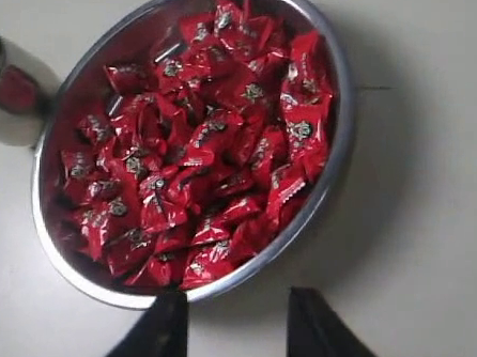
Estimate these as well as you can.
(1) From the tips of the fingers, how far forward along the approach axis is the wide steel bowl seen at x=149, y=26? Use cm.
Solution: ~31.5 cm
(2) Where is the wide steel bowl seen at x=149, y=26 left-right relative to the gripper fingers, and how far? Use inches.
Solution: left by 2.6 in
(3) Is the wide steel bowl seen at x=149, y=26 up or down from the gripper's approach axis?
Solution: up
